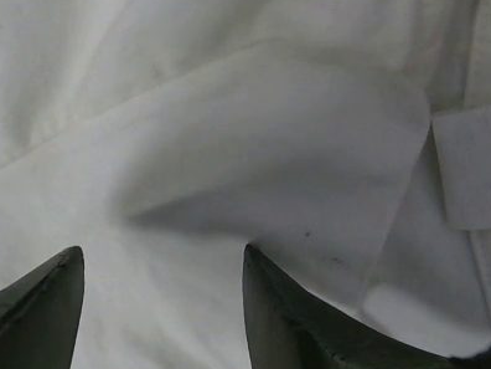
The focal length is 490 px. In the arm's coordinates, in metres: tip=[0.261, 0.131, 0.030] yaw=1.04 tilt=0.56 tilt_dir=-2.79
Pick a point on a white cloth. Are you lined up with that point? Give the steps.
White cloth: at (161, 87)
Where the gripper would land: (186, 231)
Gap right in the image ≈ -0.009 m
Gap up in the image ≈ 0.047 m
Image right, in the arm's axes = (cos(yaw), sin(yaw)) = (cos(1.04), sin(1.04)) = (0.506, 0.862)
Image up, in the arm's axes = (-sin(yaw), cos(yaw)) = (-0.862, 0.506)
Move = gap right * image right + gap up * image up = -0.009 * (0.506, 0.862) + 0.047 * (-0.862, 0.506) = (-0.045, 0.016) m
Goal = tip + move = (0.261, 0.131) + (-0.045, 0.016) = (0.216, 0.147) m
Length of the move = sqrt((-0.045)^2 + 0.016^2) = 0.048 m
Lined up (within 0.02 m)? 0.048 >= 0.02, so no
